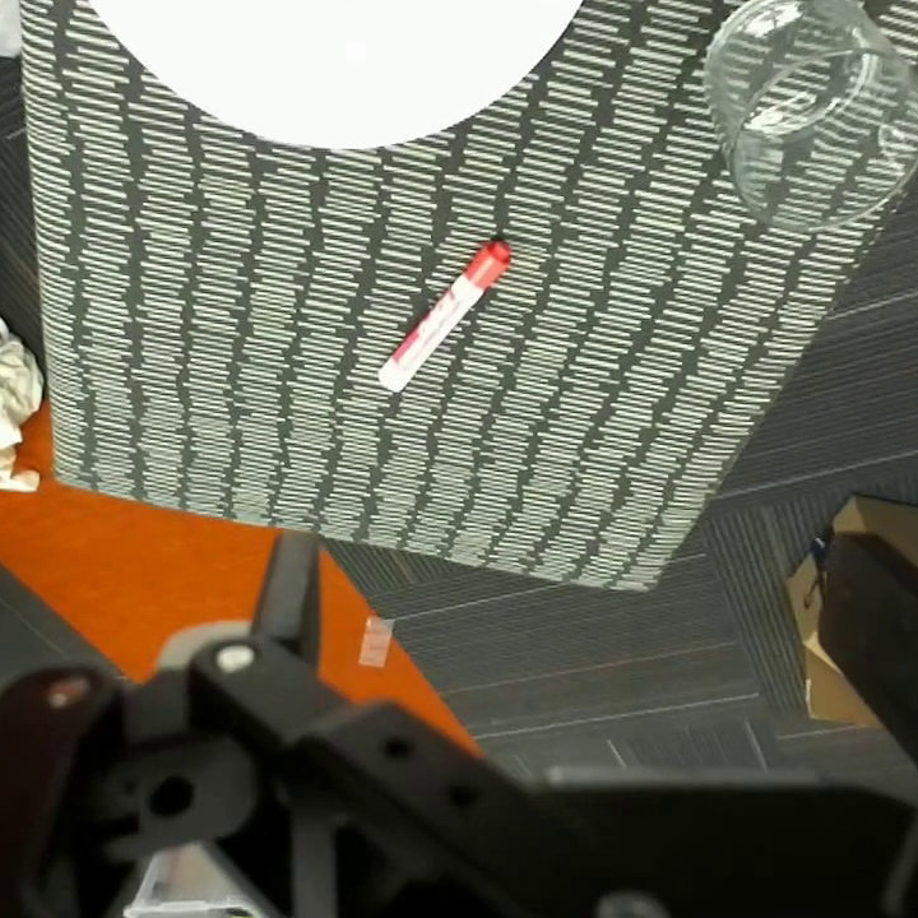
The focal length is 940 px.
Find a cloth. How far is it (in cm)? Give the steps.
Pixel: (247, 256)
Opposite edges: (41, 293), (837, 293)
Size in pixels = 837 − 41 = 796 px
Real size ≈ 48.0 cm
Distance = focal length × real size ÷ size in pixels = 940 × 48.0 ÷ 796 = 56.7 cm
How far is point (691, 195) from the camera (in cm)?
50.6
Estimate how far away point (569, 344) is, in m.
0.579
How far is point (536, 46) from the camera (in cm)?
45.3
